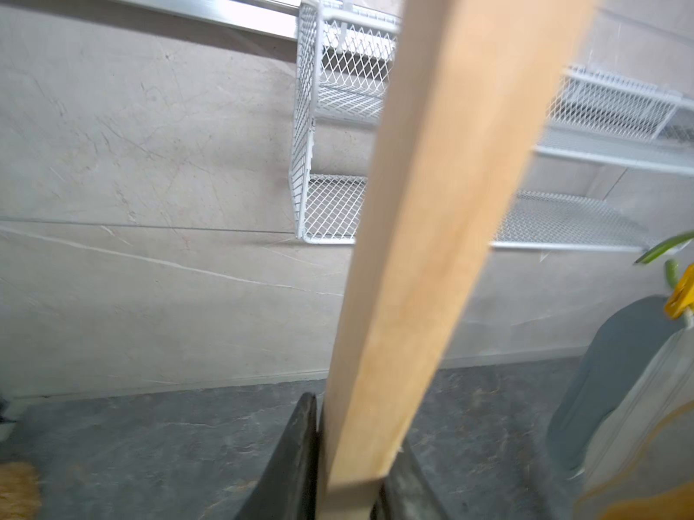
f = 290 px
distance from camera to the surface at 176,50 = 0.22 meters
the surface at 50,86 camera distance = 0.22 meters
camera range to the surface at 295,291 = 0.38 meters
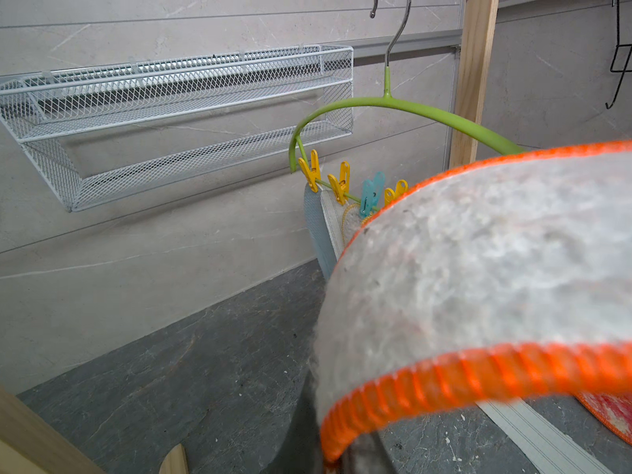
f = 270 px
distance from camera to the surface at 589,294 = 0.04 meters
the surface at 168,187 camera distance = 0.49 meters
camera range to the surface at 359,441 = 0.06 meters
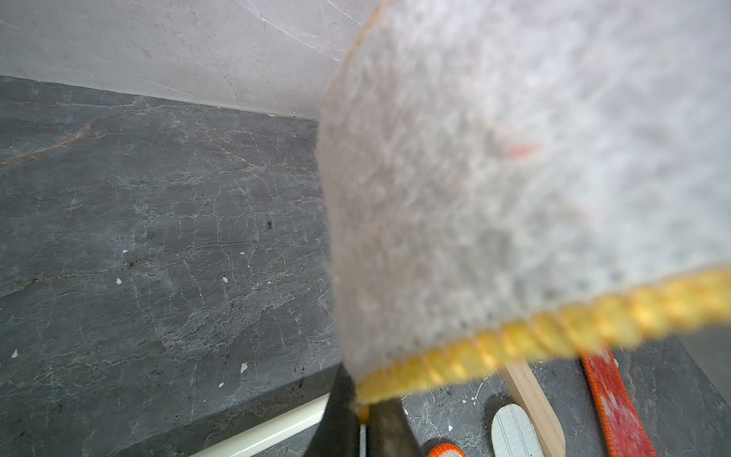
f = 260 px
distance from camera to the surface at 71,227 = 0.21 meters
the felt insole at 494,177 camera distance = 0.05 meters
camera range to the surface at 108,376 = 0.17 meters
